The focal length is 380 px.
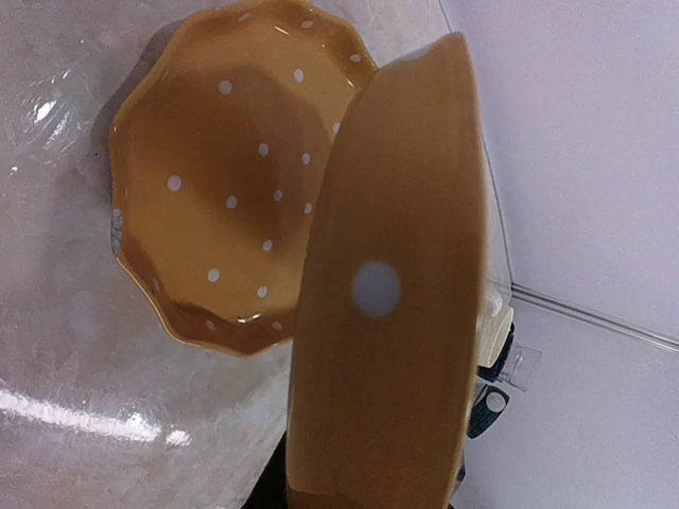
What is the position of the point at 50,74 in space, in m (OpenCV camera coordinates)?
(-0.113, -0.070, 0.103)

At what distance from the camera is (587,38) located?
0.869 ft

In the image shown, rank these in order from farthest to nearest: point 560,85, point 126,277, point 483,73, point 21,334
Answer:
1. point 483,73
2. point 560,85
3. point 126,277
4. point 21,334

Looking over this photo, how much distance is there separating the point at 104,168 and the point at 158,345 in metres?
0.096

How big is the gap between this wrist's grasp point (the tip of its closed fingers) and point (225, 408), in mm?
166

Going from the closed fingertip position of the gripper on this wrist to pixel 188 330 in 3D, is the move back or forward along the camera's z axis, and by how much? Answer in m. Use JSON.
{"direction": "forward", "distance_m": 0.074}

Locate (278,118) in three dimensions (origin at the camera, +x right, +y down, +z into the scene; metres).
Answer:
(-0.033, -0.073, 0.189)

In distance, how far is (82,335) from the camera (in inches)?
5.64

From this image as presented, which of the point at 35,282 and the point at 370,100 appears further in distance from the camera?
the point at 35,282

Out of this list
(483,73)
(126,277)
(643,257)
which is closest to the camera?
(126,277)

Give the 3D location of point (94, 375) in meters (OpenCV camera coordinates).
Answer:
(-0.122, 0.060, 0.152)

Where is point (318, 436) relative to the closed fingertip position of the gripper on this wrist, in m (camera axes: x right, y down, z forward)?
(-0.005, -0.020, -0.035)

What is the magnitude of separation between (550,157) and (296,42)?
423 millimetres

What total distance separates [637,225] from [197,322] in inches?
23.97

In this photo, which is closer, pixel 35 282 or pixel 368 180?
pixel 368 180

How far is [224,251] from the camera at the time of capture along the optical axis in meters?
0.187

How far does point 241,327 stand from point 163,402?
6.6cm

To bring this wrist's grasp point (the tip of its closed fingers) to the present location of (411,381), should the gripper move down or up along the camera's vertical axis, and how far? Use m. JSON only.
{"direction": "up", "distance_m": 0.032}

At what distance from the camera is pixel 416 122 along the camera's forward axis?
6.2 cm

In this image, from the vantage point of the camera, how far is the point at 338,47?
0.194 metres

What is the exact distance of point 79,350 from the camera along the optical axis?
0.143 meters

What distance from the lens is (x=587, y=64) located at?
11.48 inches

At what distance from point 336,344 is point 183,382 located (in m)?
0.175

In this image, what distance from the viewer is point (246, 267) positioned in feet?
0.663

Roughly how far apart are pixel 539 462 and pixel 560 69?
0.887 metres

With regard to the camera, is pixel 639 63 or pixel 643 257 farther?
pixel 643 257

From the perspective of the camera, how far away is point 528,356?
0.642 meters
